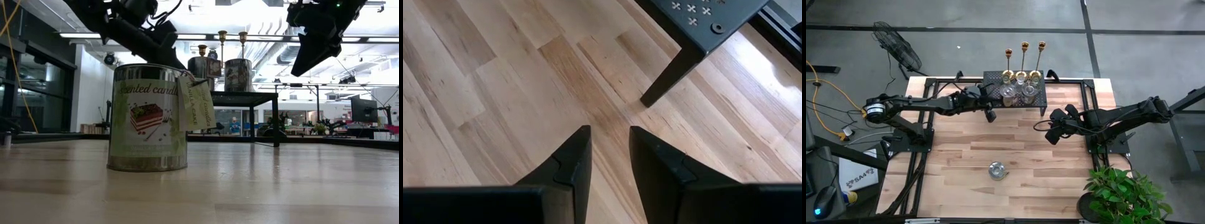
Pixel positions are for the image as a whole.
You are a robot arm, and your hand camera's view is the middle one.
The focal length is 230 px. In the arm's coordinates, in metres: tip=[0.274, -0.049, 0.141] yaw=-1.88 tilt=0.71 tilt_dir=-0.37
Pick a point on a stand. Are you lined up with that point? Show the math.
Stand: at (667, 78)
Where the gripper would land if lowered straight down: (594, 161)
Gap right in the image ~ 0.061 m
Gap up in the image ~ 0.067 m
Image right, in the arm's axes = (cos(yaw), sin(yaw)) = (cos(-1.88), sin(-1.88)) = (-0.304, -0.953)
Image up, in the arm's axes = (-sin(yaw), cos(yaw)) = (0.953, -0.304)
Move = gap right * image right + gap up * image up = 0.061 * (-0.304, -0.953) + 0.067 * (0.953, -0.304) = (0.045, -0.079) m
New position = tip + move = (0.274, -0.049) + (0.045, -0.079) = (0.319, -0.128) m
Length of the move = sqrt(0.045**2 + (-0.079)**2) = 0.091 m
Lined up (within 0.02 m)? 0.091 >= 0.02, so no
